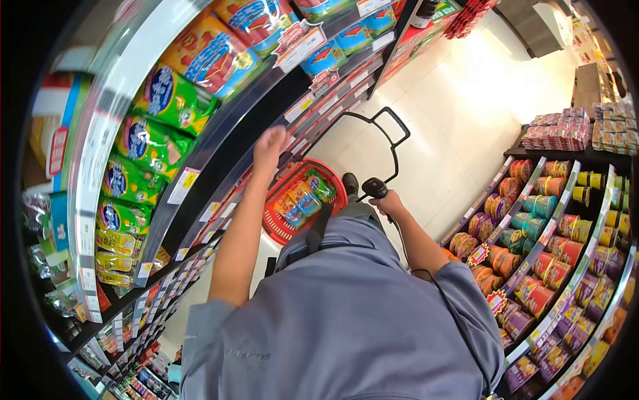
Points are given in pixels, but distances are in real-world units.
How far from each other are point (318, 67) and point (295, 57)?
19.3cm

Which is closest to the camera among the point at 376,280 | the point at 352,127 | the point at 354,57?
the point at 376,280

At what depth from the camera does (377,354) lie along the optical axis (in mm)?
164

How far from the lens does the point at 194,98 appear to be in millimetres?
239

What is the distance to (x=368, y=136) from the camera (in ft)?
4.08

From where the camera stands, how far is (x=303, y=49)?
280 mm

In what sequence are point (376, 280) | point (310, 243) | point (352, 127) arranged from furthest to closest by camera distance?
point (352, 127) → point (310, 243) → point (376, 280)

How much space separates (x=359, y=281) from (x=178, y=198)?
0.38 meters

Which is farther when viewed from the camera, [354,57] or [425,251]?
[354,57]

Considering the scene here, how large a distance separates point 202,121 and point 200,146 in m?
0.05

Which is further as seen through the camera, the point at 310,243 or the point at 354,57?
the point at 354,57

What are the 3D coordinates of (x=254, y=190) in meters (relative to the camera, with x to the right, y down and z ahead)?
(-0.162, -0.018, 0.397)

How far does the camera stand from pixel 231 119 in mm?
305

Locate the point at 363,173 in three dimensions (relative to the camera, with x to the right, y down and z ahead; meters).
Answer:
(0.192, -0.167, 1.309)

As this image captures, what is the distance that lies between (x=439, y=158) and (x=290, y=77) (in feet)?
4.16

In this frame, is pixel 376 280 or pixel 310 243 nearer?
pixel 376 280

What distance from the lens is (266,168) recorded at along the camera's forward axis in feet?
1.38

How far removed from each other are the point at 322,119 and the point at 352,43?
0.46 metres

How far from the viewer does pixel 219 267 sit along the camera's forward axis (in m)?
0.32

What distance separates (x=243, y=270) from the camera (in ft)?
1.14

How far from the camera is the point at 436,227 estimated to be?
49.81 inches

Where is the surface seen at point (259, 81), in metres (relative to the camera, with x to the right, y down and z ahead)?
(-0.125, -0.196, 0.283)

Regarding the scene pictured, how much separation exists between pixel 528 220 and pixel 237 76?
4.425 ft
